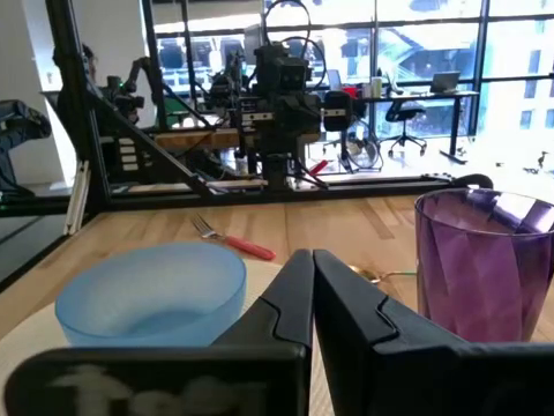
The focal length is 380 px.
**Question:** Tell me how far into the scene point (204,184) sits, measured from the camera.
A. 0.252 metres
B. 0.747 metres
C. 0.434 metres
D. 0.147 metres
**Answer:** B.

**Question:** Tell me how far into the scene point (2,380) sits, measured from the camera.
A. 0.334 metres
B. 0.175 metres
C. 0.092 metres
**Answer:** A.

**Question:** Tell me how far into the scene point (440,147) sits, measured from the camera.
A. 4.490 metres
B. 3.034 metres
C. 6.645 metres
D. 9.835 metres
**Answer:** A.

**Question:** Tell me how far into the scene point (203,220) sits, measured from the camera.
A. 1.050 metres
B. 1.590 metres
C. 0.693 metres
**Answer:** C.

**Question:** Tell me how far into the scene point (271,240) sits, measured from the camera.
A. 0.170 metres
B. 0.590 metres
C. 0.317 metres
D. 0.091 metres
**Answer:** B.

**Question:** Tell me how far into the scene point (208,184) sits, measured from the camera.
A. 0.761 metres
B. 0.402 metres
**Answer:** A.

